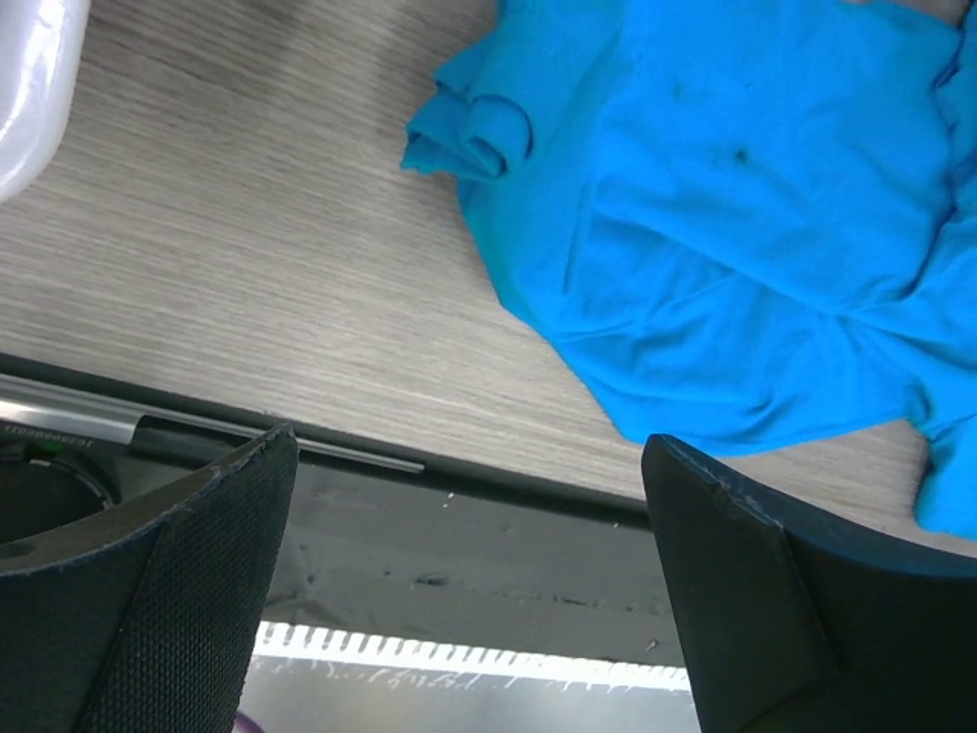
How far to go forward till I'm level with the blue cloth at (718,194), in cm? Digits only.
15.8
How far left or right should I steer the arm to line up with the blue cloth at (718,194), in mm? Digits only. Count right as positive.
111
